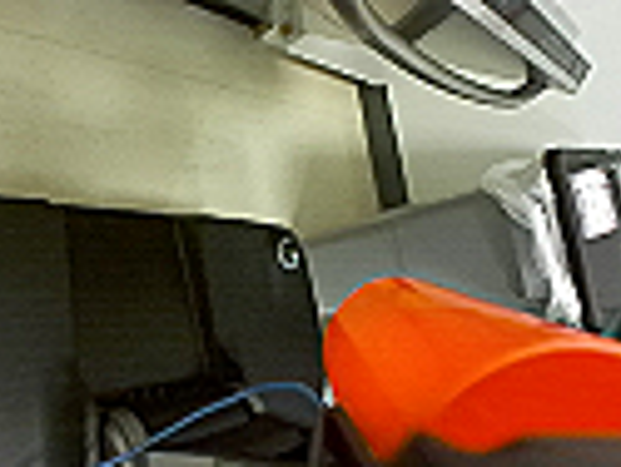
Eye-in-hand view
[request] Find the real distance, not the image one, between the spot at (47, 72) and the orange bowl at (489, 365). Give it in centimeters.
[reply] about 94.3 centimeters
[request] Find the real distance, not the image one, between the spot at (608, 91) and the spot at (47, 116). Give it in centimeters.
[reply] about 124.3 centimeters
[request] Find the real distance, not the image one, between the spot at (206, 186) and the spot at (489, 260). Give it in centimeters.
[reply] about 61.5 centimeters
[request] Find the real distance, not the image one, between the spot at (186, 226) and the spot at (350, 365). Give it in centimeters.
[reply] about 55.9 centimeters
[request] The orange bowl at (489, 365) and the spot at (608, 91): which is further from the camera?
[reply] the spot at (608, 91)
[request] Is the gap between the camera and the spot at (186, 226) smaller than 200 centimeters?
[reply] yes
